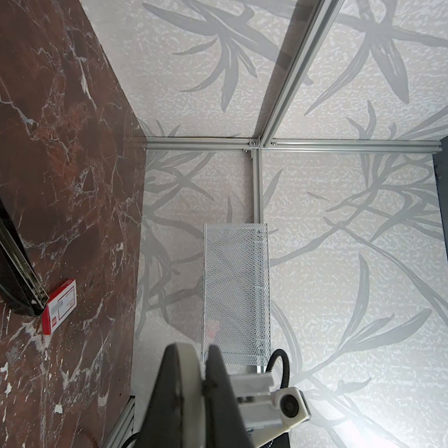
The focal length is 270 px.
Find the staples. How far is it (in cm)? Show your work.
Pixel: (60, 313)
Edge pixels: (42, 324), (75, 286)
Span in the image = sqrt((75 - 42)^2 + (324 - 286)^2) = 50 px
Physical span ≈ 6.6 cm
Distance = focal length * physical span / span in the image = 270 * 6.6 / 50 = 35.6 cm
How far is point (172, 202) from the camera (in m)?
0.901
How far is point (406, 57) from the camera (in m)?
0.550
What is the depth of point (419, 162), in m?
0.892
